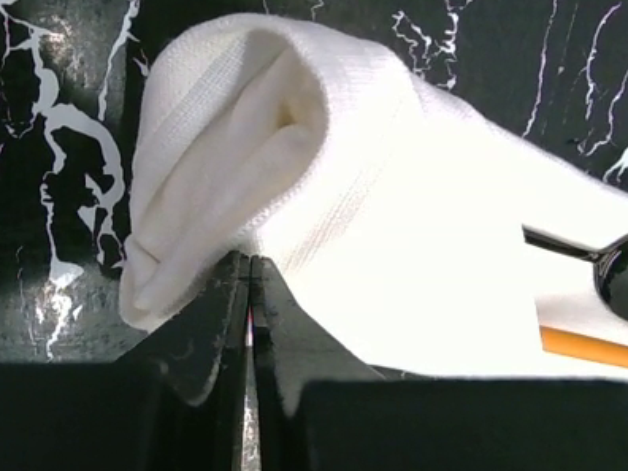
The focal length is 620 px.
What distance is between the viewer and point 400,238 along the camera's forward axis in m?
0.160

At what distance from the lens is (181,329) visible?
0.316 ft

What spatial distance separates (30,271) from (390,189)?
8.7 cm

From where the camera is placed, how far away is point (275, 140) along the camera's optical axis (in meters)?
0.124

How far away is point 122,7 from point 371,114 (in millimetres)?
59

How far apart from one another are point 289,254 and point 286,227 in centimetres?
1.0

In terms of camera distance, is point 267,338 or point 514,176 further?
point 514,176

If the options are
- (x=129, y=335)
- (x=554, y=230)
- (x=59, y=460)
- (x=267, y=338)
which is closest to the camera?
(x=59, y=460)

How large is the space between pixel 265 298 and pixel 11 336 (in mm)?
74

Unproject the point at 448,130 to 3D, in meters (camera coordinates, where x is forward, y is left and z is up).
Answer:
(0.161, -0.034, 0.027)

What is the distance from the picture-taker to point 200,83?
0.126 meters

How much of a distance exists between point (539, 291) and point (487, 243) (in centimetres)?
6.2

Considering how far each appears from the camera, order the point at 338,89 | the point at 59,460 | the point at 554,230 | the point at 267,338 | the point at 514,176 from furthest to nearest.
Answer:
the point at 554,230
the point at 514,176
the point at 338,89
the point at 267,338
the point at 59,460

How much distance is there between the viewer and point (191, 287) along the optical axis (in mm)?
132

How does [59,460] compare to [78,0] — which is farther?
[78,0]

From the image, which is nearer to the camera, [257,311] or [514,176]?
[257,311]

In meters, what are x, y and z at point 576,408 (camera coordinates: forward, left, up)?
(0.035, -0.014, -0.009)

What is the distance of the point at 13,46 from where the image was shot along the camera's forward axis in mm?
121

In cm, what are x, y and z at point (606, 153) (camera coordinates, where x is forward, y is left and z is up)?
(24.4, -11.1, 3.2)

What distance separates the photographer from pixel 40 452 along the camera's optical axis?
0.031 meters

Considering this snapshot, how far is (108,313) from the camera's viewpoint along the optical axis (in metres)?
0.157

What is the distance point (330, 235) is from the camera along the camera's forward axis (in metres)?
0.138

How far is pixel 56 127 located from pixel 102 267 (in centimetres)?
3.7
